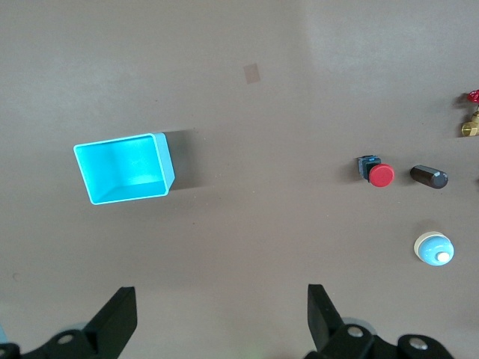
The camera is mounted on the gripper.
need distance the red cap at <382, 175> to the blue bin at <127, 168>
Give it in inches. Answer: 18.0
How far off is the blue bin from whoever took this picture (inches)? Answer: 22.1
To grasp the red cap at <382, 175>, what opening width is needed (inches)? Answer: 1.6
